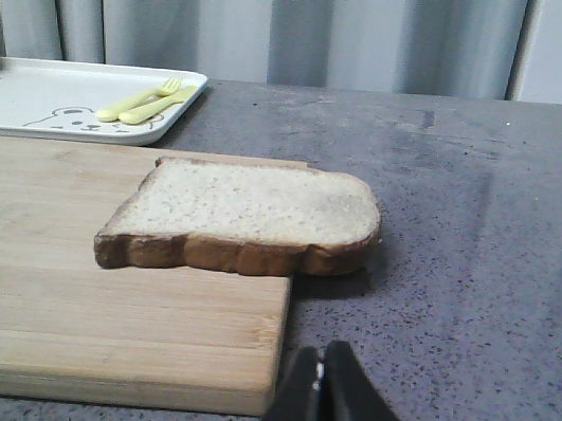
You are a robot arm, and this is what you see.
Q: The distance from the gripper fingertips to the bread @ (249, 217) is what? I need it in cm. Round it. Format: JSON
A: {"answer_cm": 17}
